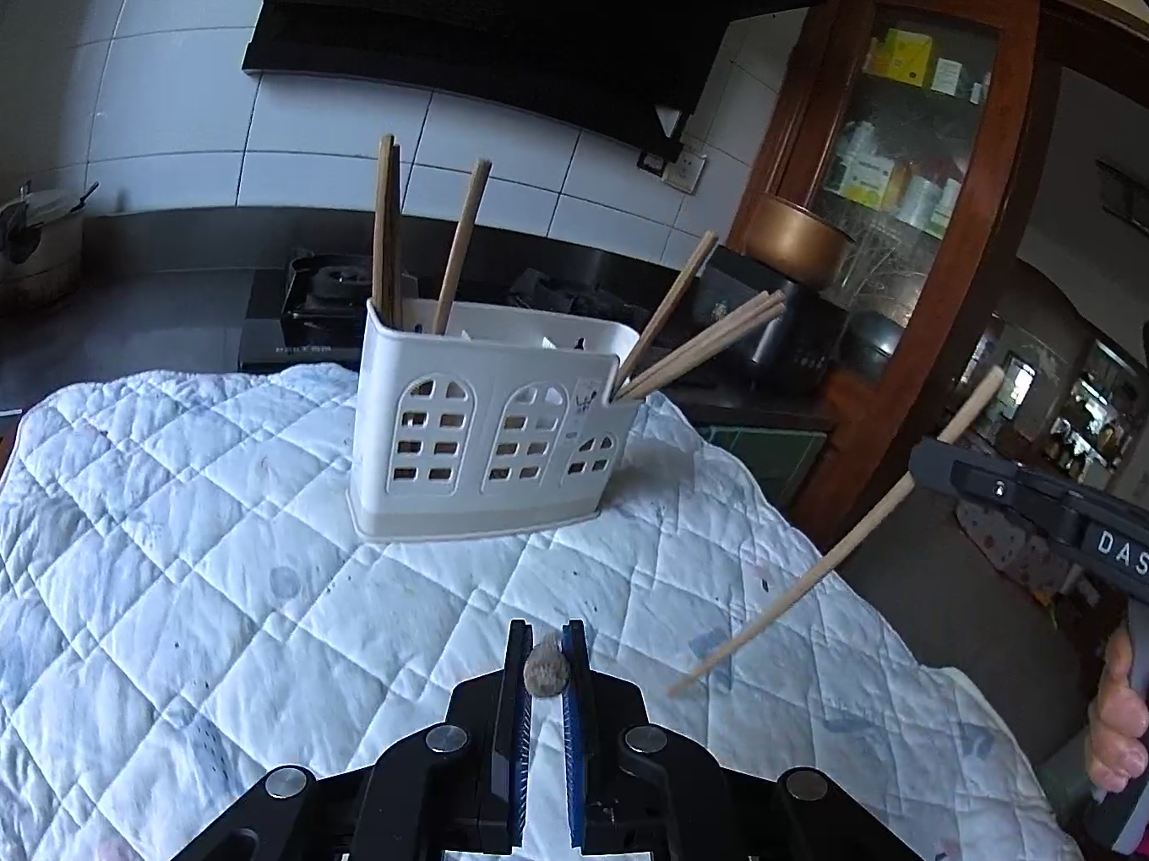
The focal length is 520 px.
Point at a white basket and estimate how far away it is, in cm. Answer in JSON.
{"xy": [489, 425], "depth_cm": 30.6}
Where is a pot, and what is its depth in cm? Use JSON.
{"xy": [785, 235], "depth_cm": 84.7}
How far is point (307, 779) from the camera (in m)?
0.066
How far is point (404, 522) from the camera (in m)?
0.329
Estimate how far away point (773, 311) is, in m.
0.310
